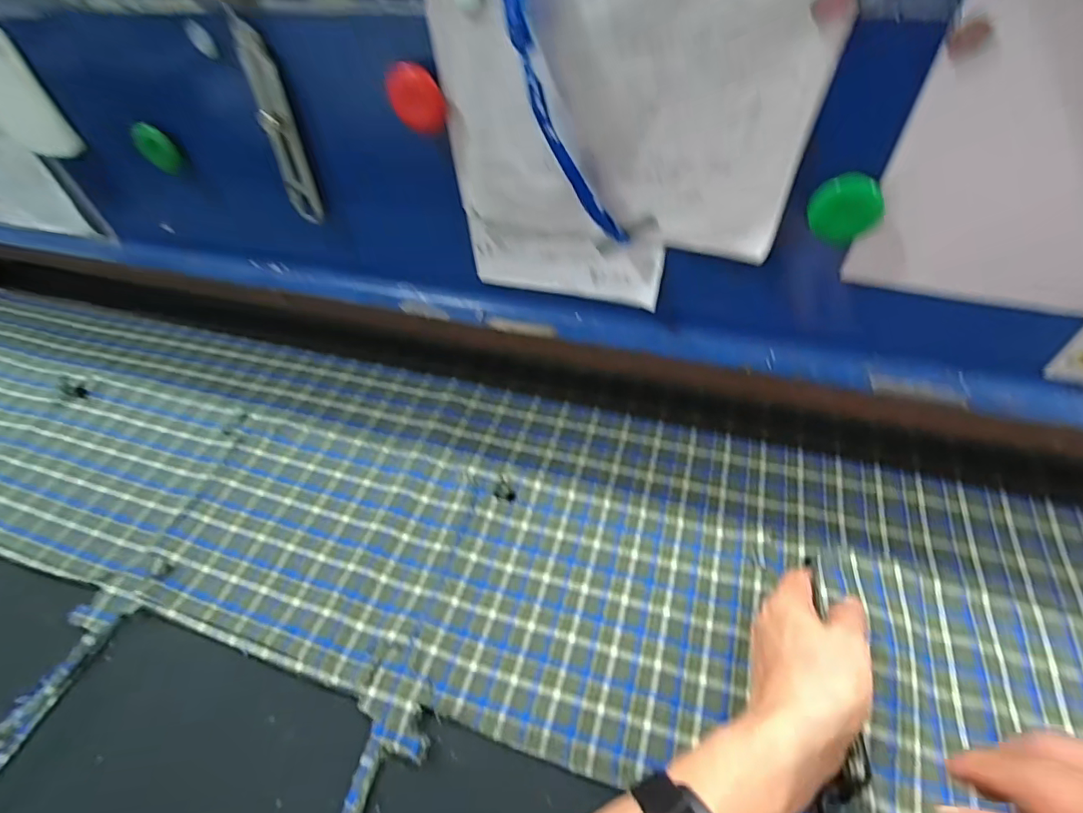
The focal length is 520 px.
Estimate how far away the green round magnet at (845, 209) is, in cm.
31.7
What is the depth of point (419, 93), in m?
0.34
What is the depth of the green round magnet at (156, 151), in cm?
45.8
